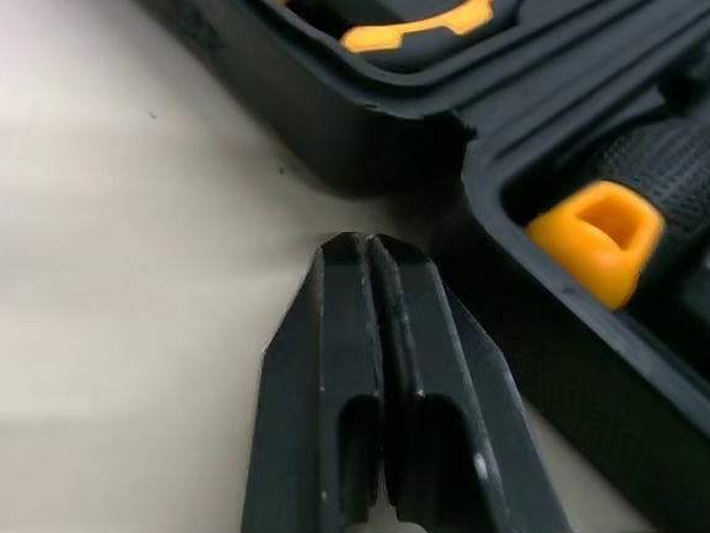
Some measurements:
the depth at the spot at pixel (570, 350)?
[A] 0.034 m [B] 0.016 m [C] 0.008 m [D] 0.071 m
D

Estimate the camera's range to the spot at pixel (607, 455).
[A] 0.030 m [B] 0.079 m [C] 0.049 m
B

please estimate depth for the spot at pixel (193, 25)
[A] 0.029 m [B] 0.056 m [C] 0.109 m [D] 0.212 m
C

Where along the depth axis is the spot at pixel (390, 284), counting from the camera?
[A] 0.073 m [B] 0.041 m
A

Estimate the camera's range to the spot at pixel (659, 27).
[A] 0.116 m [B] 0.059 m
A

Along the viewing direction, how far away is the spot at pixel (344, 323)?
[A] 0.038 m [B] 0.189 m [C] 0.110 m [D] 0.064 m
D

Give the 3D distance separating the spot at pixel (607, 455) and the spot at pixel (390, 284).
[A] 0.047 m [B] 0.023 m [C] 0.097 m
A

